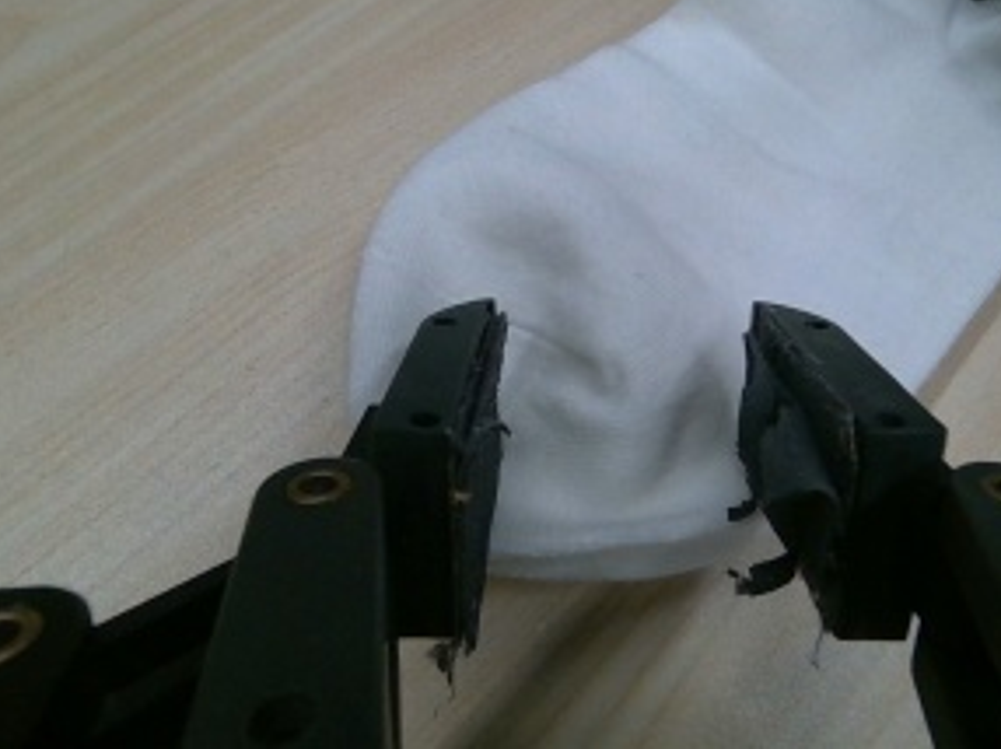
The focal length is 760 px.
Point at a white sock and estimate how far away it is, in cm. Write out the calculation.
Location: (803, 155)
Edge pixels: (622, 46), (922, 378)
Size in the image = sqrt((922 - 622)^2 + (378 - 46)^2) = 447 px
Physical size ≈ 8.1 cm
Distance = focal length * physical size / size in the image = 760 * 8.1 / 447 = 13.8 cm
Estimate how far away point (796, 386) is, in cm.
8.3
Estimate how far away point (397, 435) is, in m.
0.070
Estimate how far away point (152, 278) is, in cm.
12.3
